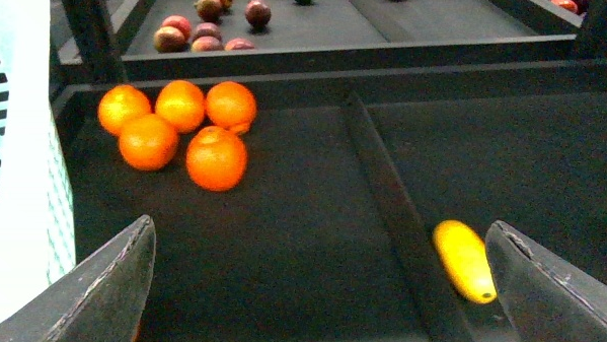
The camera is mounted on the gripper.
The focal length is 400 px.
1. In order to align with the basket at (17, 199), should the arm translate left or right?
left
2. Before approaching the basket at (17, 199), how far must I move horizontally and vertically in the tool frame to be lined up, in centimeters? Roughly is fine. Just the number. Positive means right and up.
-13, -4
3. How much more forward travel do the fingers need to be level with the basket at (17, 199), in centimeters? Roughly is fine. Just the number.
6
